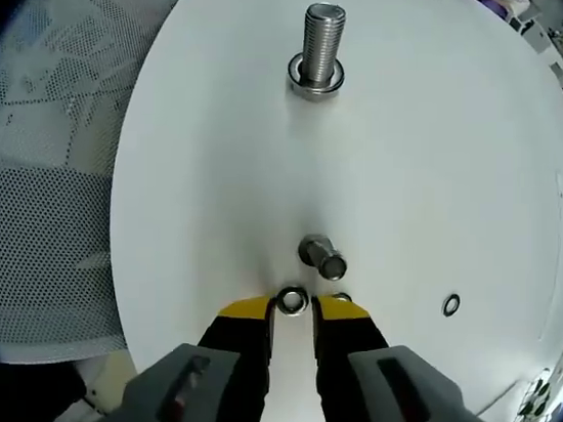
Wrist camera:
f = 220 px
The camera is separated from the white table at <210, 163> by 133 millimeters.
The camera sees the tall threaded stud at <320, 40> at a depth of 83 millimeters.
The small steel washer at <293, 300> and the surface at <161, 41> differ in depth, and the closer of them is the small steel washer at <293, 300>.
